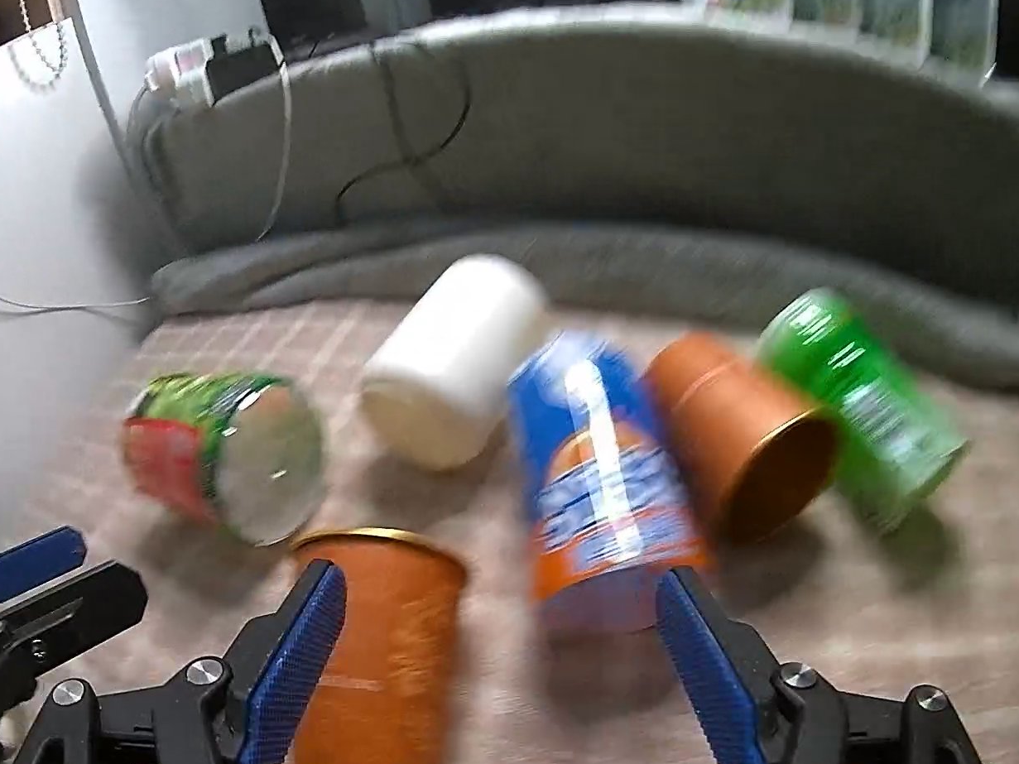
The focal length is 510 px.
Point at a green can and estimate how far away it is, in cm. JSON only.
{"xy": [228, 450], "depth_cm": 19.9}
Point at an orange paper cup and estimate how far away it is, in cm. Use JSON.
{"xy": [376, 716], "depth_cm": 13.6}
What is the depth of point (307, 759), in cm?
13.1
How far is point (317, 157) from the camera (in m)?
0.355
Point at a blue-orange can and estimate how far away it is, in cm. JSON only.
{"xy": [606, 499], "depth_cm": 16.5}
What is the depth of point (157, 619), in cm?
22.1
